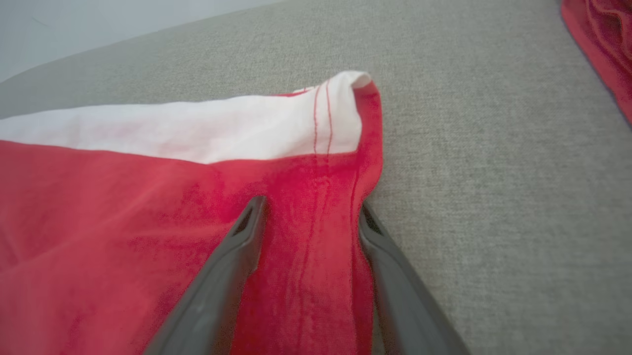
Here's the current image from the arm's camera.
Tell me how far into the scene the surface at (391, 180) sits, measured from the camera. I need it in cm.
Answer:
8.9 cm.
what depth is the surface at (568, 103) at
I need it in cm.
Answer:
9.6 cm.
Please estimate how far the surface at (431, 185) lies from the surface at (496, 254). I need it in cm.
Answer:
2.8 cm.
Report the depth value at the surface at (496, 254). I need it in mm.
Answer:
72 mm.
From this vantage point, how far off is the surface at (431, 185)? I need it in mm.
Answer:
85 mm.
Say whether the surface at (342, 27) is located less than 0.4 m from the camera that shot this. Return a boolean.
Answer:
True
